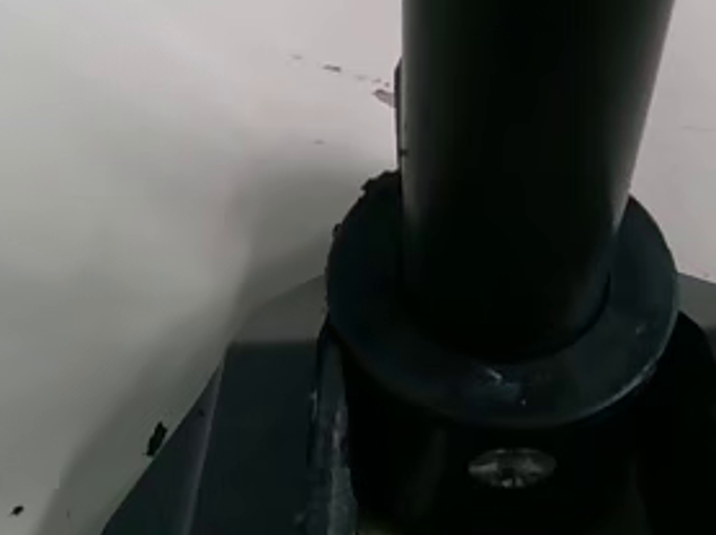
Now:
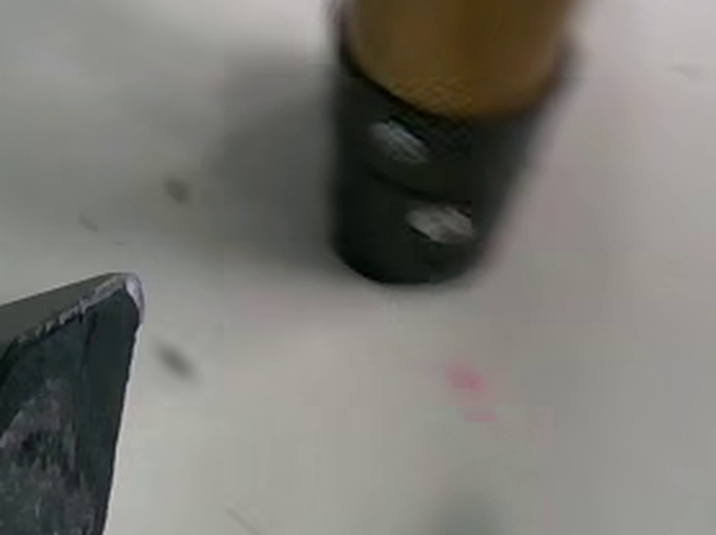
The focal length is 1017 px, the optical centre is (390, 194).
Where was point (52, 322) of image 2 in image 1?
on the gripper
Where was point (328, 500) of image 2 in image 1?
out of view
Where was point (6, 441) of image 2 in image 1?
on the gripper
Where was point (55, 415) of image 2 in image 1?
on the gripper
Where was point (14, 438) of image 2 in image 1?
on the gripper
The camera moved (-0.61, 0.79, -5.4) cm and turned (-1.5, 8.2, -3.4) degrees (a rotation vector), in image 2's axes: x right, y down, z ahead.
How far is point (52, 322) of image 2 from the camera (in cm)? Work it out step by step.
Same point in image 1: it moves with the camera, so can't triangulate
Estimated depth ≈ 8.0 cm
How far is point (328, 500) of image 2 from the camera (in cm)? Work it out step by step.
Same point in image 1: out of view, so can't triangulate
Estimated depth ≈ 12.8 cm
